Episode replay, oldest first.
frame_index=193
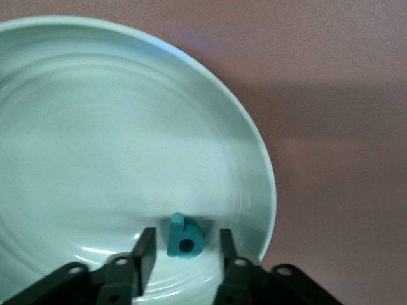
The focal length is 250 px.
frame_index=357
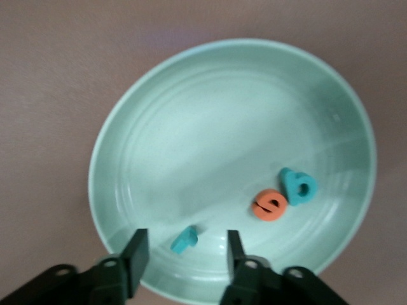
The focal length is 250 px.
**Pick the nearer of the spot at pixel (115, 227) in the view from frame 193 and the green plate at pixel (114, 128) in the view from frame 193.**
the green plate at pixel (114, 128) in the view from frame 193

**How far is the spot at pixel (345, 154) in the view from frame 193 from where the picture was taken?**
roughly 152 mm

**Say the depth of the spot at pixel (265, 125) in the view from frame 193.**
roughly 145 mm

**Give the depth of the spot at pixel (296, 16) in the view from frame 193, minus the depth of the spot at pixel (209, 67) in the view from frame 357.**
-32 mm

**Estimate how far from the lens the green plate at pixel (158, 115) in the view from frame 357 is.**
roughly 168 mm

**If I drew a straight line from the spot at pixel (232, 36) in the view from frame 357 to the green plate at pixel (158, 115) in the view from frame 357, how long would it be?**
roughly 72 mm

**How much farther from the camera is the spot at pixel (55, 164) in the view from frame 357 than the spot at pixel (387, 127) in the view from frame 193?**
30 mm

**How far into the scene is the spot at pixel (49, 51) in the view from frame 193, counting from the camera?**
roughly 118 mm

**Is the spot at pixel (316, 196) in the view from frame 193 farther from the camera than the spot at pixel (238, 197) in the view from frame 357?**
nope

